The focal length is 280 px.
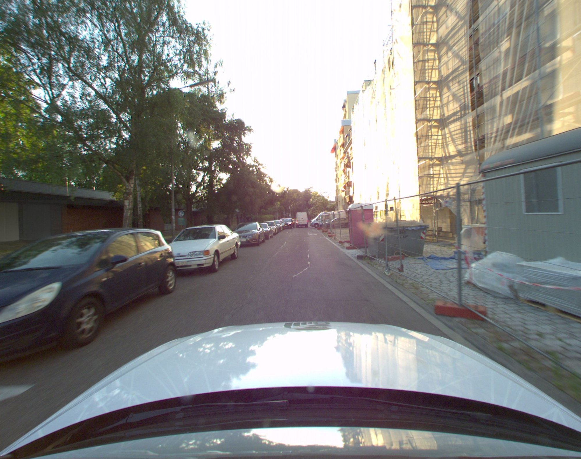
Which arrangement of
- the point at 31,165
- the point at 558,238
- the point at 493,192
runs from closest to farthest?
the point at 558,238
the point at 493,192
the point at 31,165

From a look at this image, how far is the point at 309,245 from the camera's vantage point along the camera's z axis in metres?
16.6

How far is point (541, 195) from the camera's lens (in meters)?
4.89

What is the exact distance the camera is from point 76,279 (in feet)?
12.4

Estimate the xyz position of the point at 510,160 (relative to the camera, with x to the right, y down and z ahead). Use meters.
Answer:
(4.54, -1.40, 5.55)

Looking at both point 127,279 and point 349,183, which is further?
point 349,183

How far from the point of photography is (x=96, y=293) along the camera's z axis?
13.7 ft

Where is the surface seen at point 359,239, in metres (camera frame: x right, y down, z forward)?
(3.50, 0.48, 14.24)

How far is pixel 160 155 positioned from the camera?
13.2 metres

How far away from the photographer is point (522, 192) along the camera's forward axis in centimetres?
534

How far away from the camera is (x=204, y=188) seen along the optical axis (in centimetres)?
2609

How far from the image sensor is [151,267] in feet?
18.0

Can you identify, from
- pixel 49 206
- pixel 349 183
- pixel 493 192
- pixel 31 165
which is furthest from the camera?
pixel 349 183

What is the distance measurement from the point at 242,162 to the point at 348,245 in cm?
1835

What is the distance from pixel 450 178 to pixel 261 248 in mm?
11709

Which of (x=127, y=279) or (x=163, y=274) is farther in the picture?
(x=163, y=274)

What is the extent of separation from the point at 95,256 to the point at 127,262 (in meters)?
0.57

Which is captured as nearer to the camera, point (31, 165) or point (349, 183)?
point (31, 165)

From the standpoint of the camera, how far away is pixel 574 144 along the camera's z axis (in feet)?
14.0

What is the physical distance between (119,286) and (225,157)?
73.9 feet

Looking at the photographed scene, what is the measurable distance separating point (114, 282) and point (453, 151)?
1434 centimetres

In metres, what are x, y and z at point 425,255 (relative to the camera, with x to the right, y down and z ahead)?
(4.82, 0.92, 9.93)

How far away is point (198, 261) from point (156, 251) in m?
2.28
